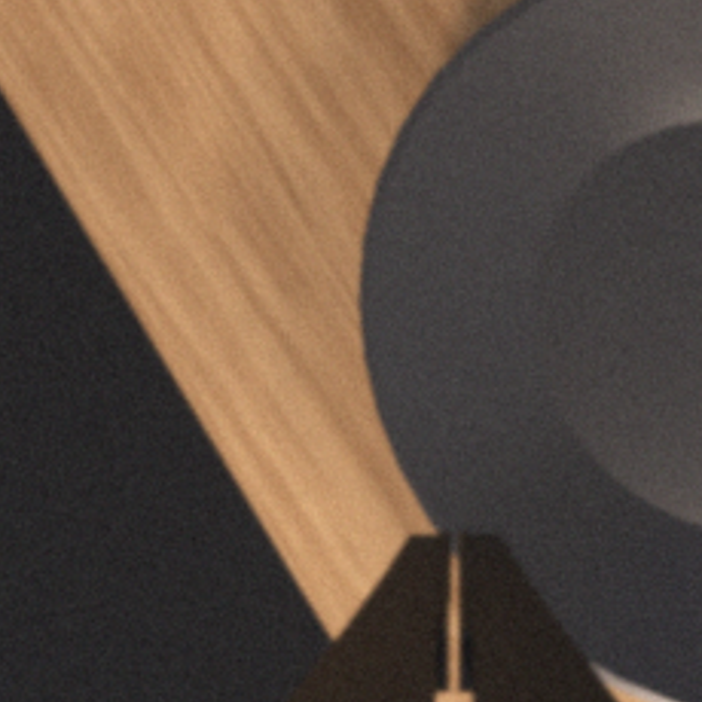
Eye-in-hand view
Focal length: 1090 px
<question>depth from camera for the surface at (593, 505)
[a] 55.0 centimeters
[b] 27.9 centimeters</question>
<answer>b</answer>
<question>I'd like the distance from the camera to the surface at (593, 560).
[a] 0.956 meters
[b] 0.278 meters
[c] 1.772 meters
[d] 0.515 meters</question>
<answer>b</answer>
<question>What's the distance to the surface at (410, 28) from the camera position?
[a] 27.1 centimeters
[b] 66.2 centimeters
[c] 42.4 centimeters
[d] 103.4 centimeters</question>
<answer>a</answer>
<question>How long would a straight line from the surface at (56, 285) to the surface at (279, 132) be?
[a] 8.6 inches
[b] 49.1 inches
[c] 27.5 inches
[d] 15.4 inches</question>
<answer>b</answer>
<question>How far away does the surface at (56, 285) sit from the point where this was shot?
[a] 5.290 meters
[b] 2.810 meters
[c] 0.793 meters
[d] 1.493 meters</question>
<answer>d</answer>
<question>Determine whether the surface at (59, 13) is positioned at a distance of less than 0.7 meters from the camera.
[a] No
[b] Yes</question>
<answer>b</answer>
